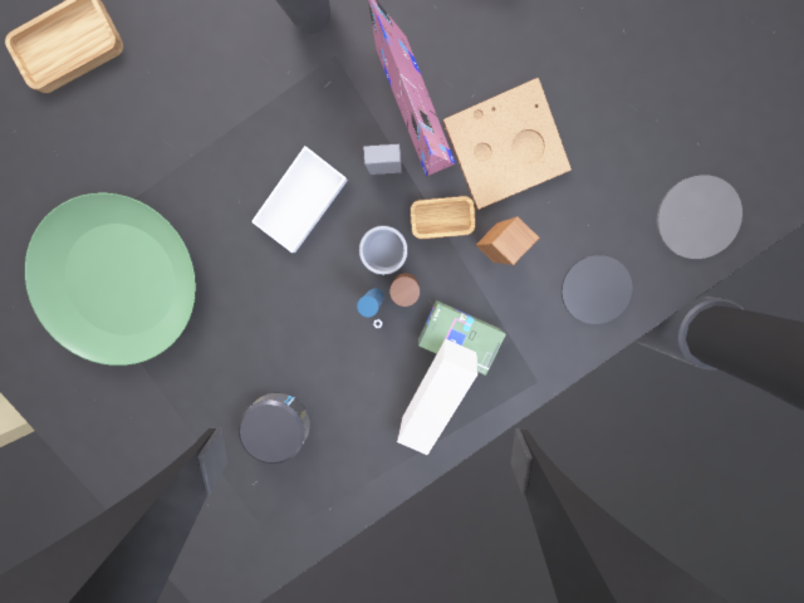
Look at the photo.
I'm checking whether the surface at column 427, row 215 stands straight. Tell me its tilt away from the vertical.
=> roughly 90 deg
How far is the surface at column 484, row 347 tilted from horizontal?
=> roughly 0 deg
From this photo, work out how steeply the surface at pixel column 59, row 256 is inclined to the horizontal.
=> roughly 23 deg
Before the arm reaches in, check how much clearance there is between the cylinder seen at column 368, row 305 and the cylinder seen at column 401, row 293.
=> roughly 0.015 meters
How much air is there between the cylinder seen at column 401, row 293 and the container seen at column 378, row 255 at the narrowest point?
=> roughly 0.008 meters
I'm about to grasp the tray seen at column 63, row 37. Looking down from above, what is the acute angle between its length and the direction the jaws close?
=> roughly 26 deg
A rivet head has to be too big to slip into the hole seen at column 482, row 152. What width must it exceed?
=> roughly 0.022 meters
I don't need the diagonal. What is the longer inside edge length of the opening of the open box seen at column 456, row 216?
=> roughly 0.067 meters
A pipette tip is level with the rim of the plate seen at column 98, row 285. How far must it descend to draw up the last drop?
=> roughly 0.018 meters
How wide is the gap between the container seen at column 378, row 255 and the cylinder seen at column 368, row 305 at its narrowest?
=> roughly 0.023 meters
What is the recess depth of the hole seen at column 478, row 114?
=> roughly 0.004 meters
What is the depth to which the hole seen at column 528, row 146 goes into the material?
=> roughly 0.005 meters
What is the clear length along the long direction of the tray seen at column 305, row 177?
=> roughly 0.108 meters
